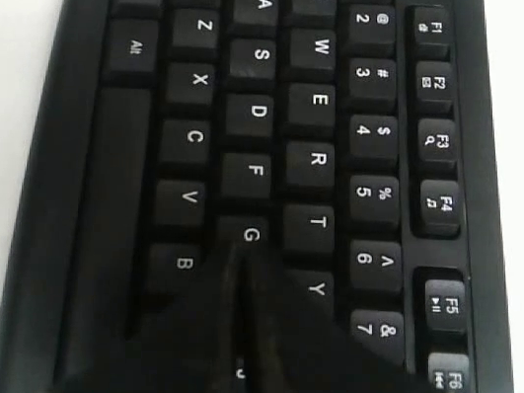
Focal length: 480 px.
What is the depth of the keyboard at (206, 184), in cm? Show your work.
Real size ≈ 14.3 cm
Edge pixels: (24, 184), (495, 184)
Size in pixels = 495 − 24 = 471 px
Distance = focal length × real size / size in pixels = 480 × 14.3 / 471 = 14.6 cm
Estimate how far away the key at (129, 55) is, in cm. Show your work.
Real size ≈ 2.2 cm
Edge pixels: (128, 85), (132, 20)
Size in pixels = √((132 − 128)² + (85 − 20)²) = 65 px
Distance = focal length × real size / size in pixels = 480 × 2.2 / 65 = 16.2 cm
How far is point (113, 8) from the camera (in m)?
0.161
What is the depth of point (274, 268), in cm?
10.0
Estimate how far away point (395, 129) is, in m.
0.148
